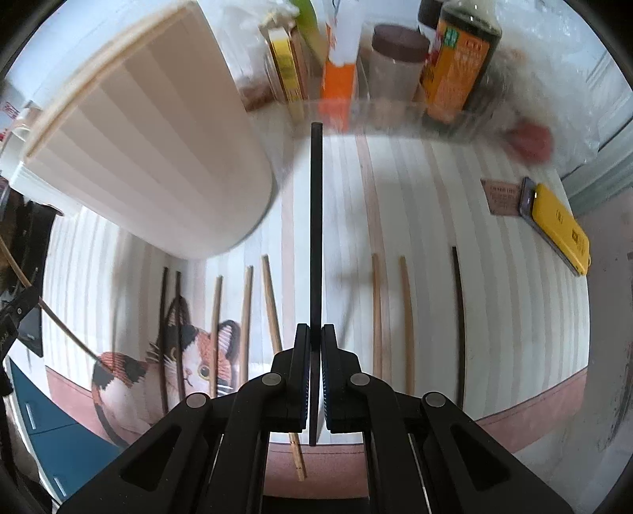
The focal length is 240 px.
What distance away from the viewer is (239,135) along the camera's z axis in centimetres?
14.5

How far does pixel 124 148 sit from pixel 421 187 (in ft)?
0.843

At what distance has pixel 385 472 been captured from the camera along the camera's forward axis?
0.039m

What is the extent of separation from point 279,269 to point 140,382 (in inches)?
8.76

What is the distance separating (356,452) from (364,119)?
34.3 centimetres

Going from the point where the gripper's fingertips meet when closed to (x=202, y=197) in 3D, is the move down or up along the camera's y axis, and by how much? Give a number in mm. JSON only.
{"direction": "up", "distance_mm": 86}

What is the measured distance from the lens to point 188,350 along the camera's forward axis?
0.217 meters

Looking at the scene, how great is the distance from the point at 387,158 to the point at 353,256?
0.396 feet

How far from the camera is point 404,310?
209 mm

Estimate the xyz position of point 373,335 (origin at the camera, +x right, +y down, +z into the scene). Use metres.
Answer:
(0.052, 0.058, 0.207)

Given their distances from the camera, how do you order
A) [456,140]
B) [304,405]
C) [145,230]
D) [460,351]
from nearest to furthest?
[304,405]
[145,230]
[460,351]
[456,140]

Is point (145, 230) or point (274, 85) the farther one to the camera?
point (274, 85)

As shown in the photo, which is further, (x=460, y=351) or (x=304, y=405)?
(x=460, y=351)

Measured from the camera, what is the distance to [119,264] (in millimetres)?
245

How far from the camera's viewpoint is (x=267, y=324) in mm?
216

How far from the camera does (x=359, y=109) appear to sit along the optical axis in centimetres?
20.7

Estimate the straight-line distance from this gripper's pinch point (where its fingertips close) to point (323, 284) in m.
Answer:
0.093

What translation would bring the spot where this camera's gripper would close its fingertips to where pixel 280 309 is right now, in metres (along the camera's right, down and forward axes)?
(-0.032, 0.000, 0.089)

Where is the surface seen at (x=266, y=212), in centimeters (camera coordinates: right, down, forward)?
(-4.9, -5.8, 23.7)

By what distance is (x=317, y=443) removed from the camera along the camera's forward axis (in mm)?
190

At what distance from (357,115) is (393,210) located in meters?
0.110

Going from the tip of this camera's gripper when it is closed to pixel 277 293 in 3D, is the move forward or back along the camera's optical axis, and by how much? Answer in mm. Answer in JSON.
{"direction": "forward", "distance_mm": 92}

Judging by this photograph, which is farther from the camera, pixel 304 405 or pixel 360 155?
pixel 360 155

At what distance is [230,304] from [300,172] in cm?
15.4

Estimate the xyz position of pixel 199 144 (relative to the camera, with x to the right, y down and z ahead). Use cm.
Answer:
(-6.7, -7.3, 11.7)

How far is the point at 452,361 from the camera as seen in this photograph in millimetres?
195

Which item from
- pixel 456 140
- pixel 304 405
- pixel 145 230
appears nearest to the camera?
pixel 304 405
